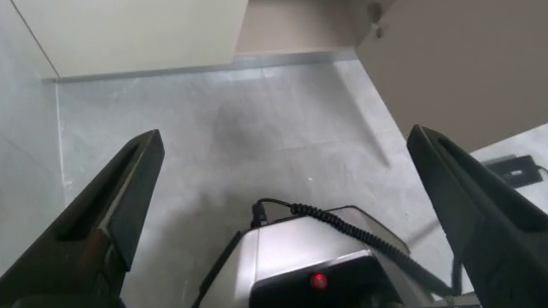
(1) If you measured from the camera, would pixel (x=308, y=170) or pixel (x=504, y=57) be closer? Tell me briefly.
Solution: Pixel (x=504, y=57), it seems.
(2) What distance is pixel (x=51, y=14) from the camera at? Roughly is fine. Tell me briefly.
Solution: Pixel (x=51, y=14) sits about 547 mm away.
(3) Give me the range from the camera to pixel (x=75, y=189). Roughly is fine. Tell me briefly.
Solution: Its depth is about 727 mm.
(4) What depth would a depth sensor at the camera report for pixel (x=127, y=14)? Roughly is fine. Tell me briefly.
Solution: I'd say 593 mm.
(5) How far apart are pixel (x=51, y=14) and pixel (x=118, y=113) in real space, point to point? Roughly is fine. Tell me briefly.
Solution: roughly 312 mm
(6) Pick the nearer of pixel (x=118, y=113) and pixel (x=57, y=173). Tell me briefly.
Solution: Going with pixel (x=57, y=173).
